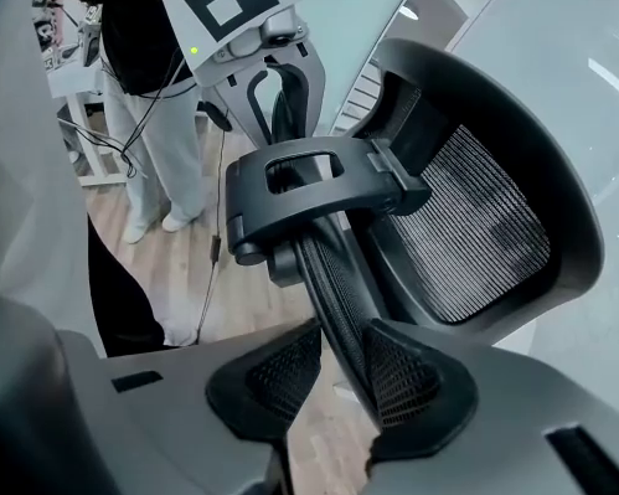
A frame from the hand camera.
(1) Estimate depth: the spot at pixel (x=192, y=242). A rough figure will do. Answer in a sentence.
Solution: The camera is 94 centimeters from the spot at pixel (x=192, y=242).
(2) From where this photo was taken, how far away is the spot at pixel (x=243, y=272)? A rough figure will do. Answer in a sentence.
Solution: The spot at pixel (x=243, y=272) sits about 97 centimeters away.
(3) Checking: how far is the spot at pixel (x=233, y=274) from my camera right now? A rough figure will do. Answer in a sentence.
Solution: The spot at pixel (x=233, y=274) sits about 95 centimeters away.
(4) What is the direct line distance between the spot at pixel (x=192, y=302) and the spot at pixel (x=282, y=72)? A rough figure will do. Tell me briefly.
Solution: Roughly 95 centimeters.
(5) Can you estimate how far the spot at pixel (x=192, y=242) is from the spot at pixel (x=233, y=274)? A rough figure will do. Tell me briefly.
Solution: Roughly 28 centimeters.
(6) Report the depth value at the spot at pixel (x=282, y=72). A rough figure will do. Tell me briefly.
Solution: About 15 centimeters.
